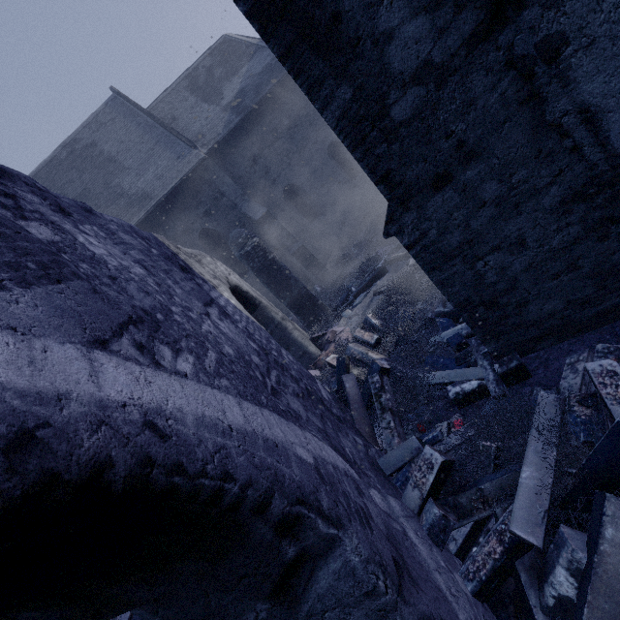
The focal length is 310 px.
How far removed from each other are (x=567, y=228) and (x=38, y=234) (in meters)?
3.91

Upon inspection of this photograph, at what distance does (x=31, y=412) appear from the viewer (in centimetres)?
77

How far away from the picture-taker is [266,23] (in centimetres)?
255

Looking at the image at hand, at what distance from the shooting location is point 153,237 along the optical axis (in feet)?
13.0

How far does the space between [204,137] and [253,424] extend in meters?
14.6

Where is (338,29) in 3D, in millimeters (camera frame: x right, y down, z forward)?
(227, -2226, 2461)

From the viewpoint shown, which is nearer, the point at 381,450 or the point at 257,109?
the point at 381,450

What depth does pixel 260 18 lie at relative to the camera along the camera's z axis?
2.54 m

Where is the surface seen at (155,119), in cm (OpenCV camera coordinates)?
(-681, -839, 1366)

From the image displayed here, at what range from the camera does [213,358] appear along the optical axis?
1.99 m

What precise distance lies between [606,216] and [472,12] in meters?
1.98

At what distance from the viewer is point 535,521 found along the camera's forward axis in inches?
81.7

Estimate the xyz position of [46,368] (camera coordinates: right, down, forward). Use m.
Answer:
(-0.77, 0.17, 0.91)

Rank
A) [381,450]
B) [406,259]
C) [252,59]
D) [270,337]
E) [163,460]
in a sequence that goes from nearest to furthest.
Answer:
[163,460], [381,450], [270,337], [406,259], [252,59]

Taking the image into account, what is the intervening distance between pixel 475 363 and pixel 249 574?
134 inches

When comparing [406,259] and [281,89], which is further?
[281,89]

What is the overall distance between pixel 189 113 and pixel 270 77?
4.05 metres

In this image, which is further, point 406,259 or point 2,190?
point 406,259

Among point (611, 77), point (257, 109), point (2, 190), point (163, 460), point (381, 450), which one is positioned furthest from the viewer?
point (257, 109)

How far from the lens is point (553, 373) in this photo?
3.20 m

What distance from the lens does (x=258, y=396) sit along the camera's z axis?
81.2 inches

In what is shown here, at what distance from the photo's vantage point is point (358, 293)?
359 inches

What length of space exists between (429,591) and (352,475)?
744mm
